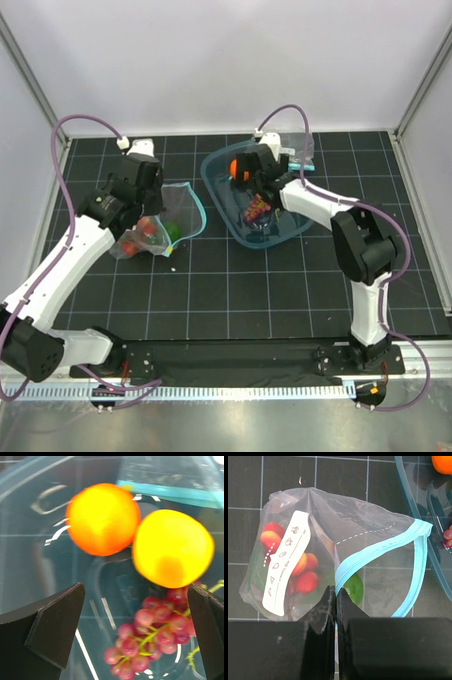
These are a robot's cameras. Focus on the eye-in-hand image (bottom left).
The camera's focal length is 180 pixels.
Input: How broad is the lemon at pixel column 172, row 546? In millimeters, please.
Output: 78 mm
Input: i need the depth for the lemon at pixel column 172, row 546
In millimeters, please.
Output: 162 mm
